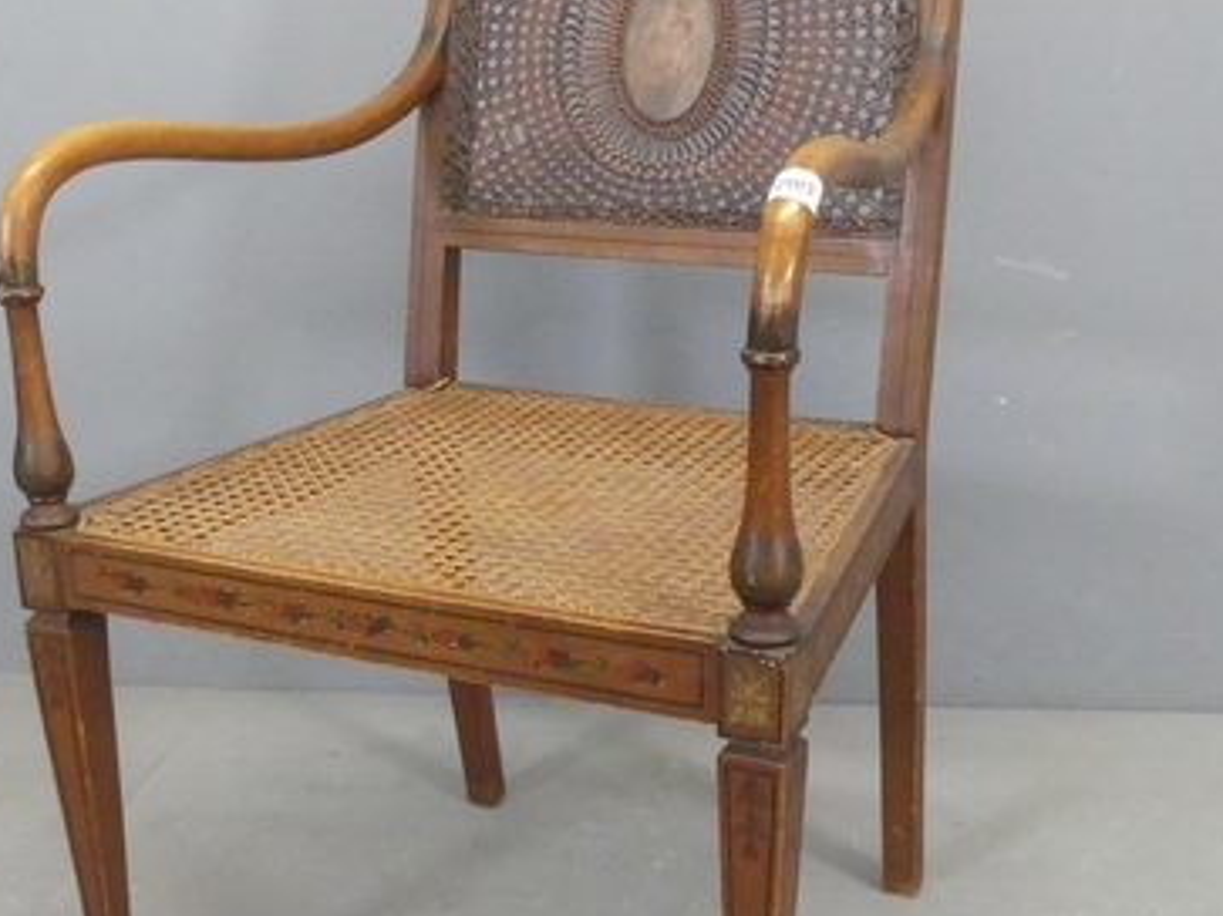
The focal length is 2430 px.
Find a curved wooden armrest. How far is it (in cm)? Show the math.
Position in the image: (776, 345)
Edges: (736, 641), (931, 35)
Size in the image = √((931 − 736)² + (641 − 35)²) = 637 px
True size ≈ 37.6 cm
Distance = focal length × true size ÷ size in the image = 2430 × 37.6 ÷ 637 = 143.4 cm
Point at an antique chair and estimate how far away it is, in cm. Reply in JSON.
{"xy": [564, 503], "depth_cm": 170.0}
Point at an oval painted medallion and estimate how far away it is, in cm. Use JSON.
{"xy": [672, 38], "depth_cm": 189.3}
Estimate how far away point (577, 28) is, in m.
1.923
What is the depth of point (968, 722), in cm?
233.3
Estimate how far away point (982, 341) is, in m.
2.224
